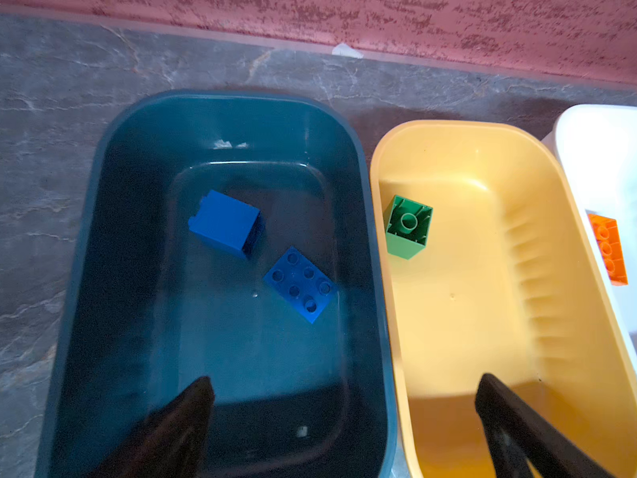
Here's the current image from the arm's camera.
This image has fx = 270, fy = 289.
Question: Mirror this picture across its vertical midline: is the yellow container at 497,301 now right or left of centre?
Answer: Left.

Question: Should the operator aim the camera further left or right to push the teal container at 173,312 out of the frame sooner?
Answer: Right.

